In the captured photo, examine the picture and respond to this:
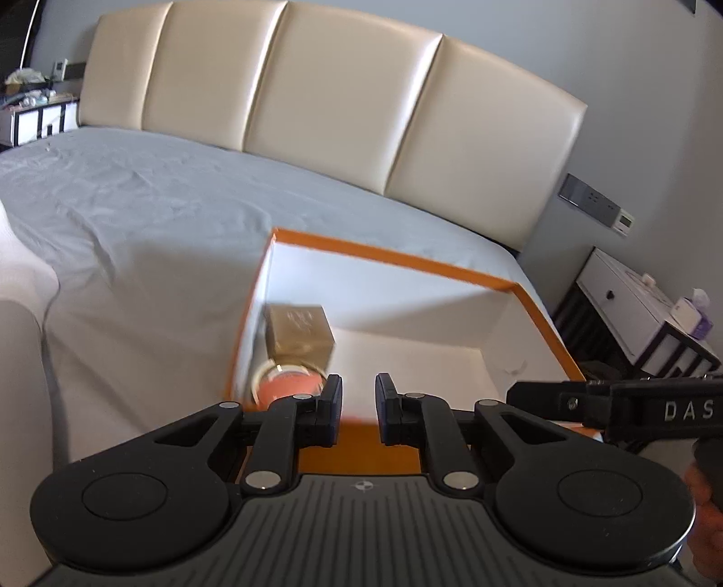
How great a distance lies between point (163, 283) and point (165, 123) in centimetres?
91.1

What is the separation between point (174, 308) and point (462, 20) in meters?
1.029

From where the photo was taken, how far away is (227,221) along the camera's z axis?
1.840ft

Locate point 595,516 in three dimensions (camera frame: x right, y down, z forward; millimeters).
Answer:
(43, 40, 41)

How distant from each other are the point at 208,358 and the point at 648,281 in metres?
1.230

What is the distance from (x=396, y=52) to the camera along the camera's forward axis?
72.9 centimetres

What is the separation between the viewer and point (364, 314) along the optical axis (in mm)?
394

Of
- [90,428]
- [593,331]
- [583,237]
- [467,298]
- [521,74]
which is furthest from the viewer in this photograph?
[593,331]

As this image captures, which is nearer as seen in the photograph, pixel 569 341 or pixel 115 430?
pixel 115 430

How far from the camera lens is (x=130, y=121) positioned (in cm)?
90.9

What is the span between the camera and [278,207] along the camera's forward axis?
2.208 ft

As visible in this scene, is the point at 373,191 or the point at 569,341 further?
the point at 569,341

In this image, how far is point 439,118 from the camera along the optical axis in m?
0.804

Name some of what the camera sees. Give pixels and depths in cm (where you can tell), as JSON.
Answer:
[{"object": "orange box", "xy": [398, 260], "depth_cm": 35.6}, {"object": "gold box", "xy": [298, 334], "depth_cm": 31.8}, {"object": "round gold-rimmed tin", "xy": [289, 384]}, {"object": "cream headboard", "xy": [316, 113], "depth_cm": 85.2}, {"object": "white nightstand", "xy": [633, 307], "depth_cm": 69.5}]

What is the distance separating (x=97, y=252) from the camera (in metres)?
0.370

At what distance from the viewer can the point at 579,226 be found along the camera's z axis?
953 millimetres

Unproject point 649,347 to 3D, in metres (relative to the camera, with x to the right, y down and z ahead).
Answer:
(0.705, 0.115, 0.602)

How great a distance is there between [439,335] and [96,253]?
493 mm
